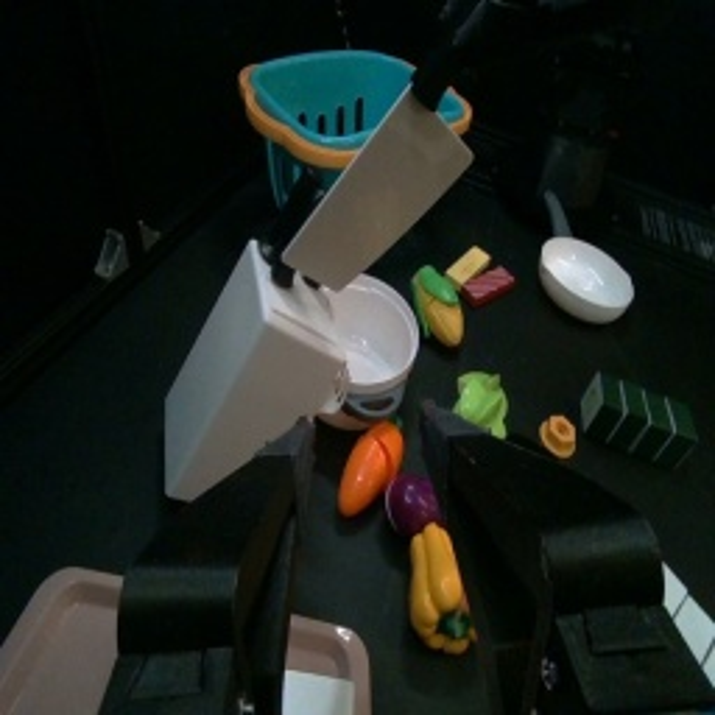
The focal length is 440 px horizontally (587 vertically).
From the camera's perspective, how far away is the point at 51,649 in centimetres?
27.3

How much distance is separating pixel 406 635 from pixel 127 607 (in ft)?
0.92

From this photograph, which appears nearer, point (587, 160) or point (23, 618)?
point (23, 618)

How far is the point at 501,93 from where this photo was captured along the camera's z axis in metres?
0.88

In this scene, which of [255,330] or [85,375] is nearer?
[255,330]

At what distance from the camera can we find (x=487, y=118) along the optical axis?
90.7 cm

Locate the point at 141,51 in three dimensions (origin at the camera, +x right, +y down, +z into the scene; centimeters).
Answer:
(-22.6, -24.1, 44.8)

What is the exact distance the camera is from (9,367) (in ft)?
1.25

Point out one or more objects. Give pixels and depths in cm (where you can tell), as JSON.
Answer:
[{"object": "white knife block", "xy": [258, 372], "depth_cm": 28.2}, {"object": "cleaver", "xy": [389, 191]}, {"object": "teal basket", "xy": [342, 110], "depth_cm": 63.5}]

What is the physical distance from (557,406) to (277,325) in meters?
0.33

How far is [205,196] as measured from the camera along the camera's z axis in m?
0.58

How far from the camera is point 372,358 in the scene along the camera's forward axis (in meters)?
0.45

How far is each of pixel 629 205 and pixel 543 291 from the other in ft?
1.12

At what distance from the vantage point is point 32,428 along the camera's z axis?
365mm

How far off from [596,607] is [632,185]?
0.95m

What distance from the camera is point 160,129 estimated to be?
1.634 ft

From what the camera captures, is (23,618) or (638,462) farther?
(638,462)

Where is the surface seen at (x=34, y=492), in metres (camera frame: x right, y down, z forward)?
(-0.250, 0.076, 0.334)
